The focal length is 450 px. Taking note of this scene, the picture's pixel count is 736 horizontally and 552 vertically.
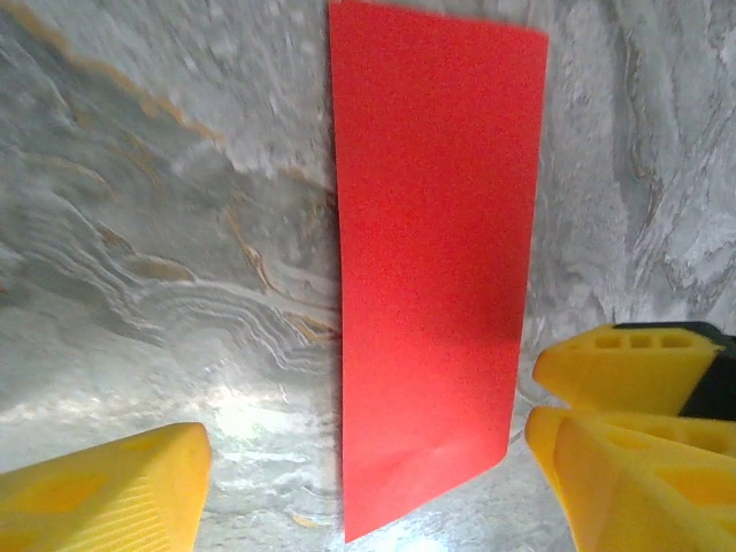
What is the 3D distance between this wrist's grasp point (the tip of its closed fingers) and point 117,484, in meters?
0.048

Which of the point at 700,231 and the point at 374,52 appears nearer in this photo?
the point at 374,52

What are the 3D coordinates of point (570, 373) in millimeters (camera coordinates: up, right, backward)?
(-40, 82, -186)

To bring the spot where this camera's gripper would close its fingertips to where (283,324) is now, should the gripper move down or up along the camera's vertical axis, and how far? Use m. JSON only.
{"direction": "up", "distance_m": 0.020}

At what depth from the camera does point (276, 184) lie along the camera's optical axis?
12.5 centimetres

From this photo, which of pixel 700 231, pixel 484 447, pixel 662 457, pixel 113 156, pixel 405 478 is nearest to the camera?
pixel 662 457

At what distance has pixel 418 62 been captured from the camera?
0.465 ft

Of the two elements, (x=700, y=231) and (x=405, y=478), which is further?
(x=700, y=231)

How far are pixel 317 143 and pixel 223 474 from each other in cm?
10.6

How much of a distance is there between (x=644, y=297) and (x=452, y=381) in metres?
0.204

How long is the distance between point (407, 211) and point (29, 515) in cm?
12.6

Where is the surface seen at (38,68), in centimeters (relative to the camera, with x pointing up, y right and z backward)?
(4.0, -6.5, -8.7)

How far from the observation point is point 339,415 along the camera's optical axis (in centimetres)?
16.6

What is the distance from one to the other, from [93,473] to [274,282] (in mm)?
71

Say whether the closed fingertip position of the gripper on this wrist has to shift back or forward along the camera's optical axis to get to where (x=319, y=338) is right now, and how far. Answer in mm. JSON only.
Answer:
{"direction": "forward", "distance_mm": 57}

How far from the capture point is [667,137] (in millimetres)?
271

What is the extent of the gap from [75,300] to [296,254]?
0.057m

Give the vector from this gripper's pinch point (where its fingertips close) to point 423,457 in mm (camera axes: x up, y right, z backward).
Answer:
(-49, 22, -116)

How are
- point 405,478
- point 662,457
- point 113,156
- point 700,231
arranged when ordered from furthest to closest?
1. point 700,231
2. point 405,478
3. point 113,156
4. point 662,457

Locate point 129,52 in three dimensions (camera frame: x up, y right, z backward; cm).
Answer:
(4.8, -5.2, -9.5)

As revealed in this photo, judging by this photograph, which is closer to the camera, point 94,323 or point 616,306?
point 94,323

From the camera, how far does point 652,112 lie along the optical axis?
250 mm

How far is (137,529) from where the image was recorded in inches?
2.63

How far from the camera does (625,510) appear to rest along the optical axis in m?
0.067

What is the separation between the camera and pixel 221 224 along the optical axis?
0.118 meters

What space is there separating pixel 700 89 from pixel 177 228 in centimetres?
32.3

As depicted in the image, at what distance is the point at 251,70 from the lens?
0.365 feet
